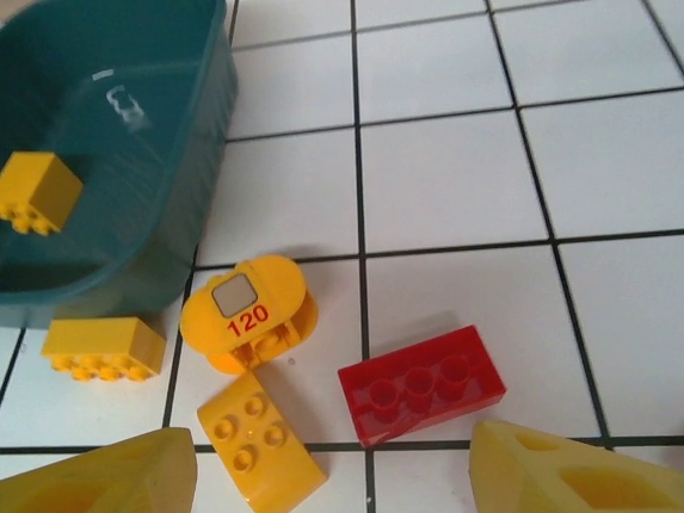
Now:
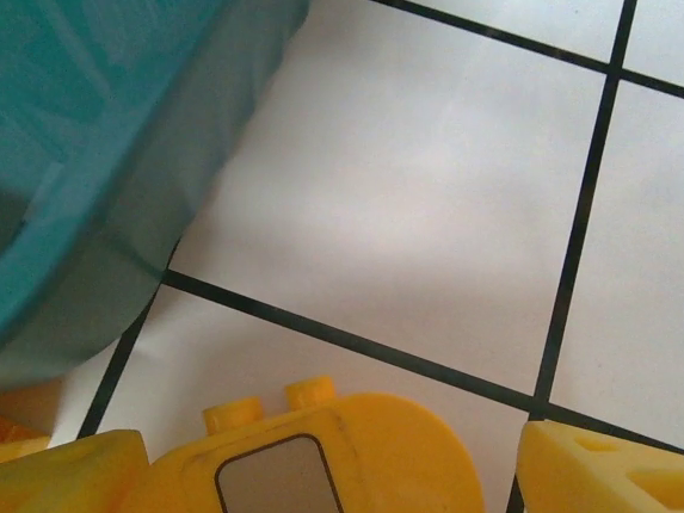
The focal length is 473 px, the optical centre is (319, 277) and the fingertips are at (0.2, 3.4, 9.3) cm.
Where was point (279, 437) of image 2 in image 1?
[231, 276]
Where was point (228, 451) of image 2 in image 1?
[214, 285]
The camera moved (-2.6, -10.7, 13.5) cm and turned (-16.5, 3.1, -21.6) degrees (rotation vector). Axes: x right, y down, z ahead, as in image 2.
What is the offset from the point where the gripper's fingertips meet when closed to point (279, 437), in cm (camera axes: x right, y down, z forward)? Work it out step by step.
In image 1: (231, 276)
Lens distortion: small
Without the rotation = (231, 276) rotated by (16.5, -3.1, 21.6) degrees = (233, 98)
Disparity in y = 98 − 437 = -339 px
Pixels from centre = 98 − 277 = -179 px
Depth = (focal length × move down − pixels from centre × move ahead) / disparity = (473 × (-10.7) − (-179) × 13.5) / (-339) = (-5061.1 − (-2416.5)) / (-339) = -2644.6 / (-339) = 7.8 cm
Right of the camera = (x − centre x) × depth / focal length = (279 − 319) × 7.8 / 473 = -0.7 cm
Down from the camera = (y − centre y) × depth / focal length = (437 − 277) × 7.8 / 473 = 2.6 cm
Offset = (right, down, depth) − fingertips = (-0.7, 2.6, 7.8) − (0.2, 3.4, 9.3) = (-0.9, -0.8, -1.5) cm
Between the fingers? maybe
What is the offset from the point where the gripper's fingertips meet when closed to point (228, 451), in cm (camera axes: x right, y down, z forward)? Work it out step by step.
In image 1: (214, 285)
Lens distortion: small
Without the rotation = (214, 285) rotated by (16.5, -3.1, 21.6) degrees = (213, 100)
Disparity in y = 100 − 451 = -351 px
Pixels from centre = 100 − 277 = -177 px
Depth = (focal length × move down − pixels from centre × move ahead) / disparity = (473 × (-10.7) − (-177) × 13.5) / (-351) = (-5061.1 − (-2389.5)) / (-351) = -2671.6 / (-351) = 7.6 cm
Right of the camera = (x − centre x) × depth / focal length = (228 − 319) × 7.6 / 473 = -1.5 cm
Down from the camera = (y − centre y) × depth / focal length = (451 − 277) × 7.6 / 473 = 2.8 cm
Offset = (right, down, depth) − fingertips = (-1.5, 2.8, 7.6) − (0.2, 3.4, 9.3) = (-1.7, -0.6, -1.7) cm
Between the fingers? maybe
